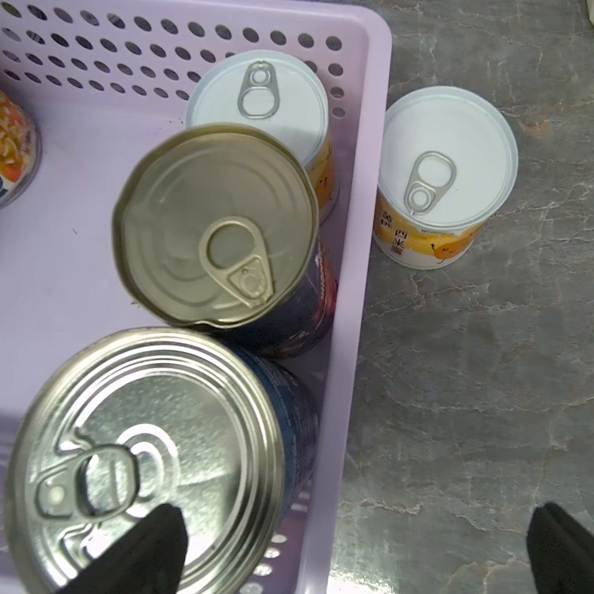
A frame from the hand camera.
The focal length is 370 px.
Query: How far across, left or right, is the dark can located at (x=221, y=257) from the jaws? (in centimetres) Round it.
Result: Maybe 5 cm to the left.
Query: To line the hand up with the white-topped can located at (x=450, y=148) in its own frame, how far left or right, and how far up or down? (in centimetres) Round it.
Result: Move the gripper 5 cm to the right and 8 cm up.
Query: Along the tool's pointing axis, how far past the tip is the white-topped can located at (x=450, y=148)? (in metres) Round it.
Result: Roughly 0.15 m ahead of the tips.
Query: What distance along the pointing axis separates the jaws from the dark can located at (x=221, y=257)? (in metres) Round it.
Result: About 0.06 m, forward only.
